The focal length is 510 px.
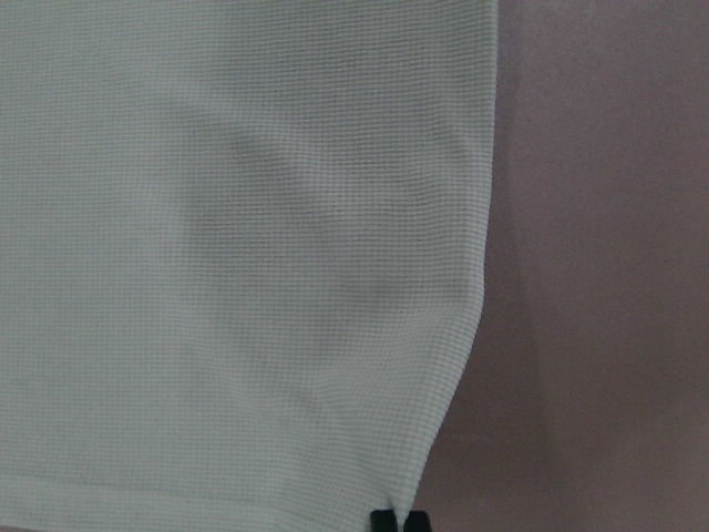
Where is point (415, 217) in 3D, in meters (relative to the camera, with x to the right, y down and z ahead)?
(0.023, -0.018, 0.194)

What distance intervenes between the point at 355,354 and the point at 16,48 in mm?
195

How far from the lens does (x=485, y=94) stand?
0.194 metres

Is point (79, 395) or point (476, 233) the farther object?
point (79, 395)

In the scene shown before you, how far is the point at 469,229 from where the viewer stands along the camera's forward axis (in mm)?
188

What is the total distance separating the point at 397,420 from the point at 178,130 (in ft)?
0.464

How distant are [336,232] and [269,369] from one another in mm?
59

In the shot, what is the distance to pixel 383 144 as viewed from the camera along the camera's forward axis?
0.651ft

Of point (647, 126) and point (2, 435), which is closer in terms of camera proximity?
point (647, 126)

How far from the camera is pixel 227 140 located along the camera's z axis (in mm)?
206

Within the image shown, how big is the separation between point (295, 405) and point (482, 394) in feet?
0.233

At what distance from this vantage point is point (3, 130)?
21.9 centimetres

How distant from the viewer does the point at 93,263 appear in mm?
211

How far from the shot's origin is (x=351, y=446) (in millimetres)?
171

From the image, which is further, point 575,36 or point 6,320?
point 6,320

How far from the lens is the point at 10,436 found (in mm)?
213

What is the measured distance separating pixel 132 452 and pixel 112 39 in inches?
6.69

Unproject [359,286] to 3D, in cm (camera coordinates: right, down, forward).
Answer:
(0.1, 0.9, 19.6)

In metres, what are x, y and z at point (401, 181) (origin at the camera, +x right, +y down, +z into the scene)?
(0.018, -0.032, 0.196)

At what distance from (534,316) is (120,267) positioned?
0.165 metres

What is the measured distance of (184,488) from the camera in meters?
0.203
